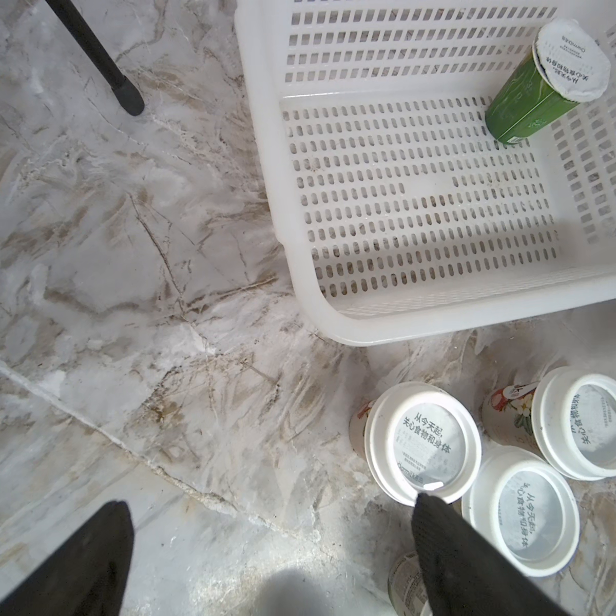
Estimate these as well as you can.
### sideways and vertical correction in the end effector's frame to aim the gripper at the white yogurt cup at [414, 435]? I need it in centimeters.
Move the gripper 8.7 centimeters right and 7.0 centimeters down.

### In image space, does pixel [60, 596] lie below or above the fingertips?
In the 2D image, pixel [60, 596] is below the fingertips.

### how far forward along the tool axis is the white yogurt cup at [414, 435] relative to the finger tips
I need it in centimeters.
Approx. 9.9 centimeters.

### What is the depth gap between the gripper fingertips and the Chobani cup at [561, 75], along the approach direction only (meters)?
0.261 meters along the approach axis.

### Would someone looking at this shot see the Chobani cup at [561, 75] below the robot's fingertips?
No.

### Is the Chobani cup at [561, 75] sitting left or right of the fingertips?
The answer is right.

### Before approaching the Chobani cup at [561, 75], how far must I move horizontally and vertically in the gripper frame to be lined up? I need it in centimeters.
Aligning the claw with the Chobani cup at [561, 75] in the gripper's own frame takes 22.6 centimeters right and 12.6 centimeters up.

